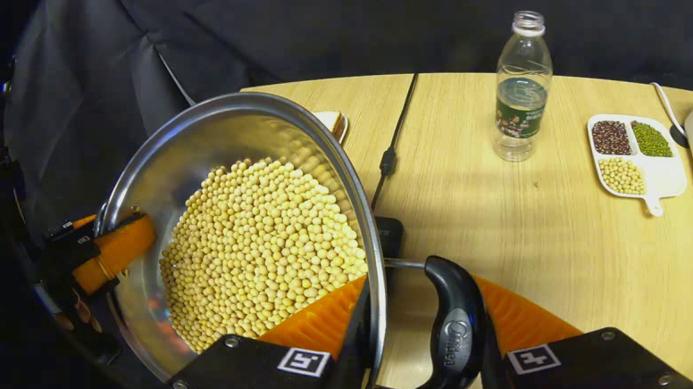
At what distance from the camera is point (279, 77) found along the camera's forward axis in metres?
0.728

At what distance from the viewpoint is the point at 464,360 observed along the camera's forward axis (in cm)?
9.2

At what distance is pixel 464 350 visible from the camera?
94 mm

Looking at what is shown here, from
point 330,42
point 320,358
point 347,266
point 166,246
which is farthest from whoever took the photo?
point 330,42

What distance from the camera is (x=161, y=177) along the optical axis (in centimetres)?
23.6

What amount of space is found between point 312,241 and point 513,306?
0.444 feet

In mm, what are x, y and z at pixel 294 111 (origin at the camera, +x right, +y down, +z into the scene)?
(-32, -54, 166)

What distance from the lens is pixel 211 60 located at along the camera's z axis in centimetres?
68.7

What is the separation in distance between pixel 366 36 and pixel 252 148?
513mm

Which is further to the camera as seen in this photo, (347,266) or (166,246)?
(166,246)

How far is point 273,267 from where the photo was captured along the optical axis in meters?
0.198

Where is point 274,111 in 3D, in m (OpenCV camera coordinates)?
(-0.047, -0.059, 0.177)

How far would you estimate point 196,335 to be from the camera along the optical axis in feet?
0.639

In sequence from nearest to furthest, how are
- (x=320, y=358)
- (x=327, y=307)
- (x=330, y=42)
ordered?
(x=320, y=358) → (x=327, y=307) → (x=330, y=42)

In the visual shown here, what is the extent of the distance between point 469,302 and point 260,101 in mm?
178

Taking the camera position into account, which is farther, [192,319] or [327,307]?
[192,319]

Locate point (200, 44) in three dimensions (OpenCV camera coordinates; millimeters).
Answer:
(-426, -441, 631)

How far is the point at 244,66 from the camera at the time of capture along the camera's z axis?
0.697 metres

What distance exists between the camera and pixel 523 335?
3.04 inches

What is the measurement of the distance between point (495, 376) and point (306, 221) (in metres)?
0.163

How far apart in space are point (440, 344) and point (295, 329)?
58 millimetres

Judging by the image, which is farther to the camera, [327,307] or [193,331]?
[193,331]

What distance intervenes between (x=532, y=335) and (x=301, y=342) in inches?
3.19
